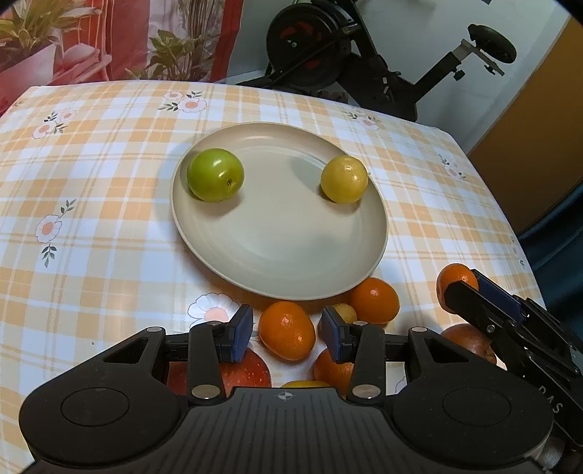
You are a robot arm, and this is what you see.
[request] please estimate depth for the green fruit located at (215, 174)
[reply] 8in
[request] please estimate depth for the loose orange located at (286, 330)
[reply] 6in
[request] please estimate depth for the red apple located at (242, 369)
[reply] 5in
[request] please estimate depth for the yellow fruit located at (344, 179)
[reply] 10in
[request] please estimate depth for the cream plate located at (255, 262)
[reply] 8in
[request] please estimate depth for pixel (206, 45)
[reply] 26in
